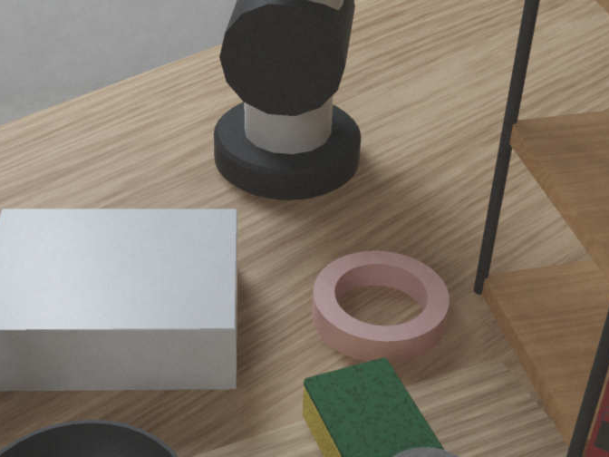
- Of the spot at 449,72 and the box located at 107,301, which has the smaller depth?
- the box located at 107,301
- is the camera less than 30 cm away from the spot at 371,402
- nope
- checking depth order, the spot at 240,122 or the spot at 356,308 nearer the camera?
- the spot at 356,308
- Quick one: depth of the spot at 342,350 (centimetres)?
- 81.4 cm
- Could you estimate how far the spot at 169,336 is from the camera (centimetres)?
- 74.4 cm
- So how far away from us is the spot at 160,316 in this picture (centimetres)?
- 75.0 cm
- What's the spatial distance between the spot at 160,316 and the box located at 107,301 (centimetres)?
- 4.4 cm
